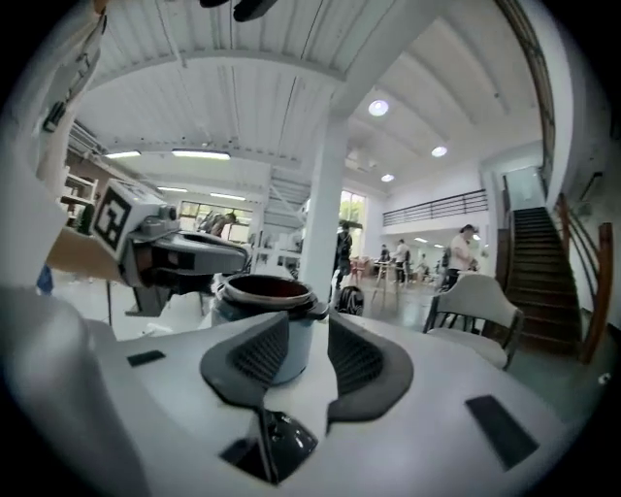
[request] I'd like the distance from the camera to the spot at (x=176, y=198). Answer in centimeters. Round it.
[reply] 397 centimeters
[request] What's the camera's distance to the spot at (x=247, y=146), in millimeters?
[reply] 2425 millimeters
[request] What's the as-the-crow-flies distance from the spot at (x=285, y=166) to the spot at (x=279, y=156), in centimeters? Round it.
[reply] 25 centimeters
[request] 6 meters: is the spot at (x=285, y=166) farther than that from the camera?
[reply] No
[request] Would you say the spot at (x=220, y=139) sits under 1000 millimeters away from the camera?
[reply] No
